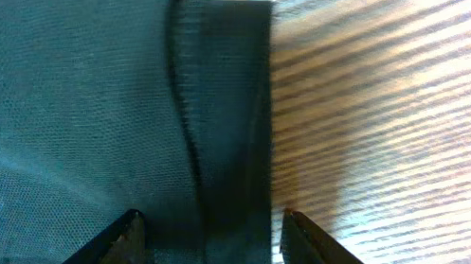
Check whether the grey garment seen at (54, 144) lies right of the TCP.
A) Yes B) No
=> B) No
